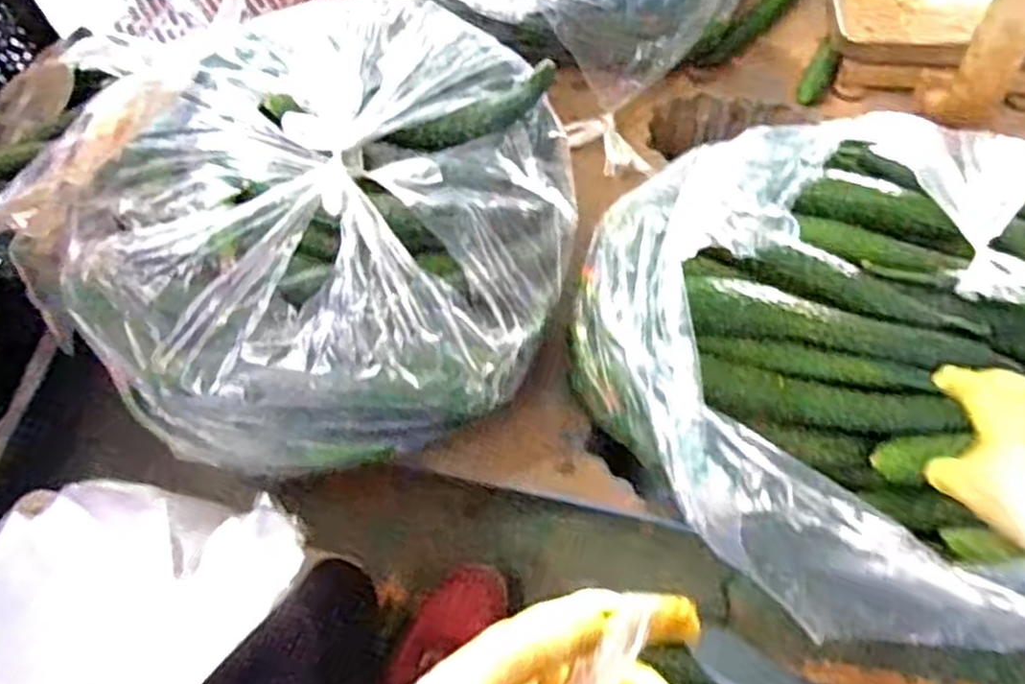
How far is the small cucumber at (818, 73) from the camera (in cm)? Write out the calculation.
Edge pixels: (836, 47), (801, 105)
Actual size ≈ 9.1 cm
Apparent size = √((836 - 801)² + (105 - 47)²) = 68 px
Focal length ≈ 750 px
Distance from the camera = focal length × actual size / apparent size = 750 × 9.1 / 68 = 100.4 cm
